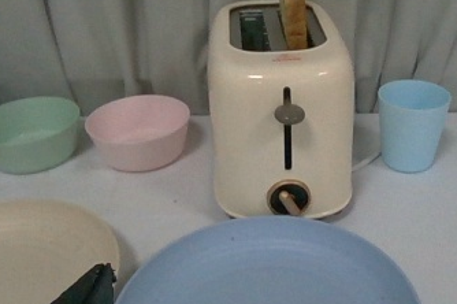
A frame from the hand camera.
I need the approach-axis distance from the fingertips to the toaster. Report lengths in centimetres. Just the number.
33.2
